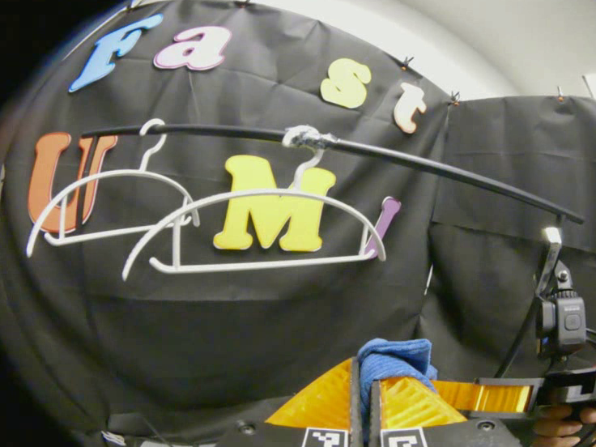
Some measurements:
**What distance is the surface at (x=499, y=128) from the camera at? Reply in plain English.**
Measured from the camera, the surface at (x=499, y=128) is 70.8 centimetres away.

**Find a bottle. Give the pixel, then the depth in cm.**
The camera can't see the bottle from here.

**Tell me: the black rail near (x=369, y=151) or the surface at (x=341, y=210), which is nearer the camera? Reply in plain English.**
Between the surface at (x=341, y=210) and the black rail near (x=369, y=151), the nearer to the camera turns out to be the black rail near (x=369, y=151).

